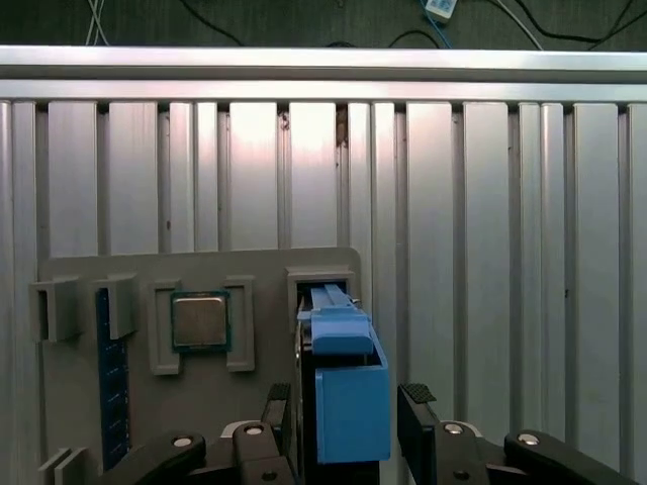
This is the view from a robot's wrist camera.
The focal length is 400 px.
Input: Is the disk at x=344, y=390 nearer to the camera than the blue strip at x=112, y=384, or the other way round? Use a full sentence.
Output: Measured from the camera, the closer of the blue strip at x=112, y=384 and the disk at x=344, y=390 is the disk.
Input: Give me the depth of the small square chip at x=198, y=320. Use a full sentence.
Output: The camera depth at the small square chip at x=198, y=320 is 25 cm.
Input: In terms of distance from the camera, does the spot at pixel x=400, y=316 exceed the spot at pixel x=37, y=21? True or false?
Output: false
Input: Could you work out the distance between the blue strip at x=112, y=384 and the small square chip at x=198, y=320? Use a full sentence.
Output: The vector from the blue strip at x=112, y=384 to the small square chip at x=198, y=320 has a length of 6 cm.
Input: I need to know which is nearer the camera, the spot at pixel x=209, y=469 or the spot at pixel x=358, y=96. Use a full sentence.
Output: In this photo, of the spot at pixel x=209, y=469 and the spot at pixel x=358, y=96, the one closer to the camera is the spot at pixel x=209, y=469.
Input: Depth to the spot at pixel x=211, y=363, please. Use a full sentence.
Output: The distance between the lens and the spot at pixel x=211, y=363 is 26 cm.
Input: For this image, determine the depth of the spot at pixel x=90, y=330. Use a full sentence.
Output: The camera is separated from the spot at pixel x=90, y=330 by 26 cm.
